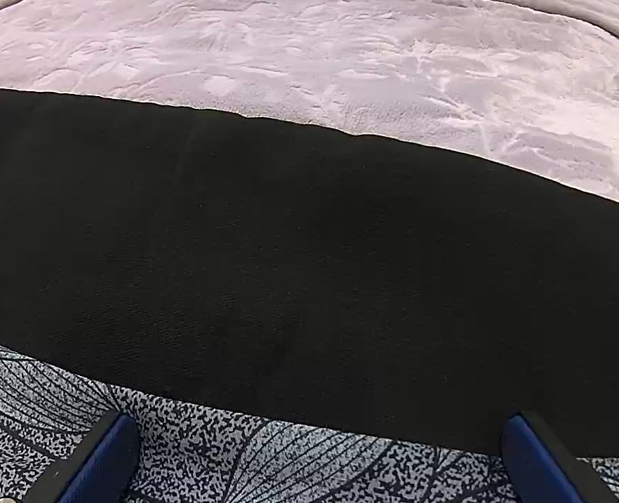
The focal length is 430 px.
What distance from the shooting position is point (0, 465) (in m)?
0.09

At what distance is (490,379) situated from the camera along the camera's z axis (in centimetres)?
11.3

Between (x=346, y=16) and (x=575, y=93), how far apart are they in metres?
0.21

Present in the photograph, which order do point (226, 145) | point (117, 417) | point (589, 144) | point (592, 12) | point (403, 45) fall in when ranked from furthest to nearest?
point (592, 12)
point (403, 45)
point (589, 144)
point (226, 145)
point (117, 417)

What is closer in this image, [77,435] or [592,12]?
[77,435]

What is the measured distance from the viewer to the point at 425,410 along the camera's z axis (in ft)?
0.36

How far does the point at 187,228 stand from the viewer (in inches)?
5.73

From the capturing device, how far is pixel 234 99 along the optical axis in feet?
0.71

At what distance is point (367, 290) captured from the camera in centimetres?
13.1

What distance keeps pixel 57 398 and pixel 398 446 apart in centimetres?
10.2

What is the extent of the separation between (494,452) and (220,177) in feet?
0.43

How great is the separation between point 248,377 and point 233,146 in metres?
0.09

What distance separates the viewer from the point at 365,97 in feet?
0.73

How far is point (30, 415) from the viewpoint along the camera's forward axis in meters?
0.10

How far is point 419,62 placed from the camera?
0.933 ft

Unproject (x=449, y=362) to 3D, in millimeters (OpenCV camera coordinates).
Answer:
(41, 32, 117)

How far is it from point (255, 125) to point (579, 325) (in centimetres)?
14.2

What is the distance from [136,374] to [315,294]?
5.9 centimetres

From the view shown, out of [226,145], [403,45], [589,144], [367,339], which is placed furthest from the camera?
[403,45]

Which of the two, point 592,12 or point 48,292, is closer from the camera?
point 48,292

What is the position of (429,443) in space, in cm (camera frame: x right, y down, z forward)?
(3.2, 5.1, 10.3)

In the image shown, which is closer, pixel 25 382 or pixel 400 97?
pixel 25 382

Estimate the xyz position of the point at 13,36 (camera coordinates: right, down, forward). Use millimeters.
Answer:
(-324, -247, 347)
